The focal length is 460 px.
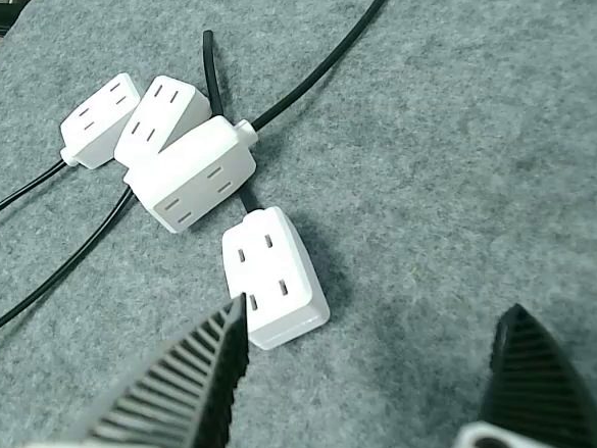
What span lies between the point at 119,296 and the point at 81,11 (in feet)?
0.715

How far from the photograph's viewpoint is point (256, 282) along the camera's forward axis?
15.6cm

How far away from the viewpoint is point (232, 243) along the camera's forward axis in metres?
0.168

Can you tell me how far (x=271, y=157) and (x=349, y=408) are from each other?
106 millimetres

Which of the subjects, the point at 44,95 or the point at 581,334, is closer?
the point at 581,334

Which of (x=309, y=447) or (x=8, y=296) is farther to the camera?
(x=8, y=296)

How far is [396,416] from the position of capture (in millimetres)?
147

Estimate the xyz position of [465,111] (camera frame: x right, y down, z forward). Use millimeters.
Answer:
(63, -42, 178)

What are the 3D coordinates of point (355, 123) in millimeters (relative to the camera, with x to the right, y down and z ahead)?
(24, -42, 193)

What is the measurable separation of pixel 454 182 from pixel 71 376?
0.563ft

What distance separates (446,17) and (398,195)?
0.278 ft

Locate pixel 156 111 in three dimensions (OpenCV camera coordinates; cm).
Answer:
(-6.5, -5.2, 21.2)

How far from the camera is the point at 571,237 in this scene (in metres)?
0.150

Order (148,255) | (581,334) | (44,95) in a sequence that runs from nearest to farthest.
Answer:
(581,334)
(148,255)
(44,95)

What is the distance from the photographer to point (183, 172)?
18.1cm

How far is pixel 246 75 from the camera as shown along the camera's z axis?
23.4cm

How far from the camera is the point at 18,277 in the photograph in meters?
0.227

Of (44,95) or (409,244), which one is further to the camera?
(44,95)

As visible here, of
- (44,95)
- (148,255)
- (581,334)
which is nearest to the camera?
(581,334)

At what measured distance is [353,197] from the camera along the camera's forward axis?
0.180 meters

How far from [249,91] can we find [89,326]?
13.1 centimetres

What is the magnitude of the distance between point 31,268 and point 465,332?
0.659 ft

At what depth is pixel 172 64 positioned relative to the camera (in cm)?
25.9
